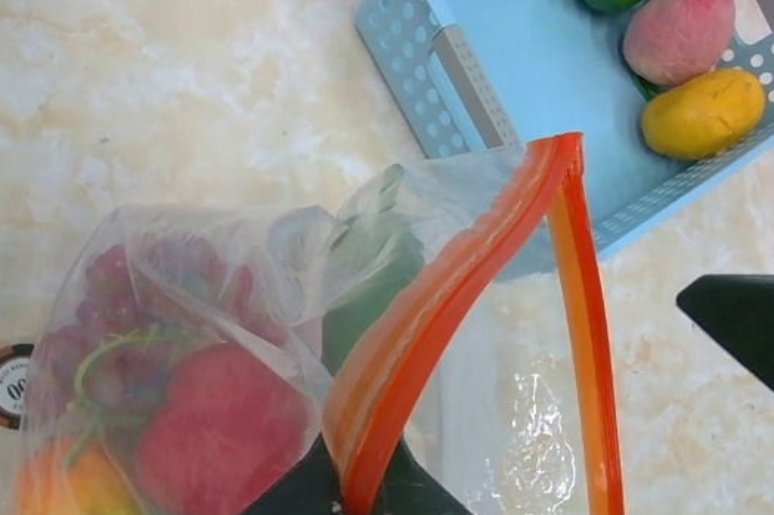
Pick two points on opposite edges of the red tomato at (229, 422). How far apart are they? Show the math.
Real size ≈ 6.8 cm
Edges: (162, 505), (271, 372)
Size in pixels = √((271 − 162)² + (505 − 372)²) = 172 px
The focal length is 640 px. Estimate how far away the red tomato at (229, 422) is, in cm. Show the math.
Depth = focal length × real size ÷ size in pixels = 640 × 6.8 ÷ 172 = 25.3 cm
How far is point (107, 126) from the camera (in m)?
0.329
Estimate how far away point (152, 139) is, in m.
0.338
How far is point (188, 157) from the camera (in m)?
0.344
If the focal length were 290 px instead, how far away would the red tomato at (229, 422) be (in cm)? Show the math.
Depth = focal length × real size ÷ size in pixels = 290 × 6.8 ÷ 172 = 11.5 cm
